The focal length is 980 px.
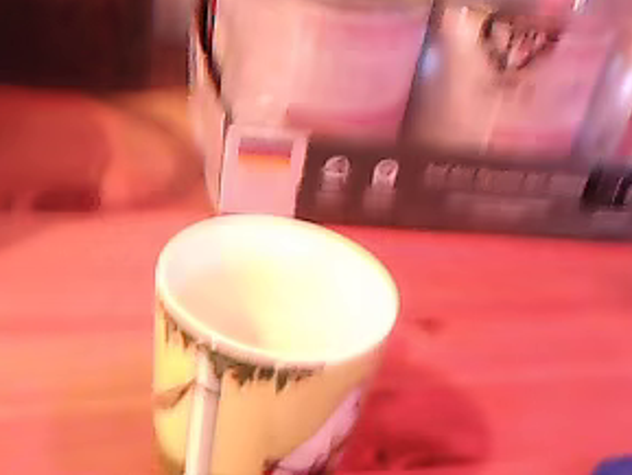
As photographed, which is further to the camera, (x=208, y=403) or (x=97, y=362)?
(x=97, y=362)

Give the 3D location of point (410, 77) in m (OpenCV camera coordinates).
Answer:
(0.047, -0.079, 0.500)

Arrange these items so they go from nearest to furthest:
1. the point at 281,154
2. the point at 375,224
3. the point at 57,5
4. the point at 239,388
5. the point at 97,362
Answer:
1. the point at 239,388
2. the point at 97,362
3. the point at 281,154
4. the point at 375,224
5. the point at 57,5

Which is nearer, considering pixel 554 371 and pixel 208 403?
pixel 208 403

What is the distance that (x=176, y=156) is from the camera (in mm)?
557

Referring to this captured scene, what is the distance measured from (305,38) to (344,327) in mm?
165

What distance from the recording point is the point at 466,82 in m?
0.499

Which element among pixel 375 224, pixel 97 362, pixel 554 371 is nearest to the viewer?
pixel 97 362

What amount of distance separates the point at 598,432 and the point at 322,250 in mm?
154

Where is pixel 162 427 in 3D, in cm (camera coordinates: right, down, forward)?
(-5.4, 6.7, 34.1)

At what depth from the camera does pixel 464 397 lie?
42.3cm

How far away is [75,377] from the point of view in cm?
38.9

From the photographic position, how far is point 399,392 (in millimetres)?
418

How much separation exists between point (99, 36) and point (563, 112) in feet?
0.886

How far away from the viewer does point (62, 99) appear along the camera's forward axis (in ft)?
1.930

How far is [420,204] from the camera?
1.719 feet

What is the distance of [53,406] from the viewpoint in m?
0.374

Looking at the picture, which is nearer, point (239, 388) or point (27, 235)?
point (239, 388)

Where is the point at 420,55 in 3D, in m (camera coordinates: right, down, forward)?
(0.053, -0.091, 0.505)

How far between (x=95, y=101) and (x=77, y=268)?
172mm

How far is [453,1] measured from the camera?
0.491 m

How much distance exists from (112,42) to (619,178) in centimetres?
30.0

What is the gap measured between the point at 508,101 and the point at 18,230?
248 mm
